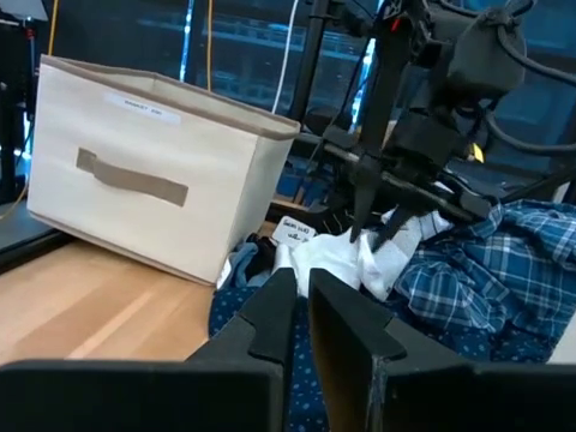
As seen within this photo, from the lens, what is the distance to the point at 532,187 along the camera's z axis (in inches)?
27.97

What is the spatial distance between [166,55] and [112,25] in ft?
1.730

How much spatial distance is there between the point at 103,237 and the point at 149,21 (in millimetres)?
3322

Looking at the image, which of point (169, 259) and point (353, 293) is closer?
point (353, 293)

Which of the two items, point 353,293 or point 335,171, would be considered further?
point 335,171

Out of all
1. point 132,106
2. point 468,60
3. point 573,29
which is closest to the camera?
point 468,60

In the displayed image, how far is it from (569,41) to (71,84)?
3844mm

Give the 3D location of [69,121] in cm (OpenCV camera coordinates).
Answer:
(-26.7, -11.5, 45.4)

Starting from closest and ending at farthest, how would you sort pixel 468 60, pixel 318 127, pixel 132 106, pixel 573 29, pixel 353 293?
pixel 353 293 < pixel 468 60 < pixel 132 106 < pixel 318 127 < pixel 573 29

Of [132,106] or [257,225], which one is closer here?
[132,106]

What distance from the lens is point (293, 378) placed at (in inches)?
13.48

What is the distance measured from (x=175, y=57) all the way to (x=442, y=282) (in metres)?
3.395

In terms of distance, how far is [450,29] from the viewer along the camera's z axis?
0.424 metres

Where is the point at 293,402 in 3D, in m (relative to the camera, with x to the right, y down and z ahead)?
(0.004, 0.154, 0.318)

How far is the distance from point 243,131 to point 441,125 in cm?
19.9

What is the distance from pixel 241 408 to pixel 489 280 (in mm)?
445

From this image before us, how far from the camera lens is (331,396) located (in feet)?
0.268

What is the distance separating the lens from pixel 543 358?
37.3 centimetres

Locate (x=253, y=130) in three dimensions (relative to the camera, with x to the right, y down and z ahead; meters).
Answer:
(-0.038, -0.094, 0.425)

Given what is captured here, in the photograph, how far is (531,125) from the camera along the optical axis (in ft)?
10.775

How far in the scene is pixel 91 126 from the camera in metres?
0.450

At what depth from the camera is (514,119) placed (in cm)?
327.9

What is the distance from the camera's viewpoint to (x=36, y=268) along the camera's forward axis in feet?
1.439
